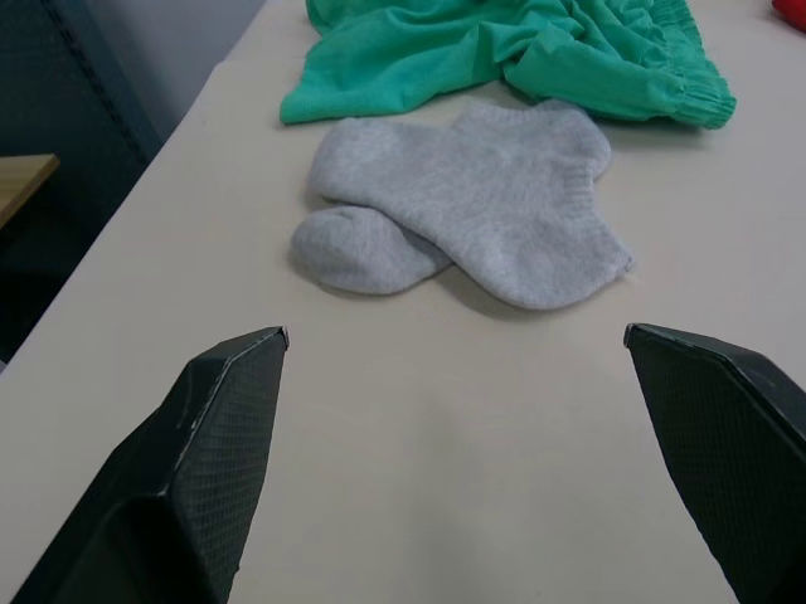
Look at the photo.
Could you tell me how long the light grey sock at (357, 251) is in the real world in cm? End to end, the light grey sock at (357, 251) spans about 5.6cm.
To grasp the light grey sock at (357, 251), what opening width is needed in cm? The light grey sock at (357, 251) is approximately 3.9cm in width.
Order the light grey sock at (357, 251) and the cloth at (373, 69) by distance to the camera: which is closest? For the light grey sock at (357, 251) versus the cloth at (373, 69), closer to the camera is the light grey sock.
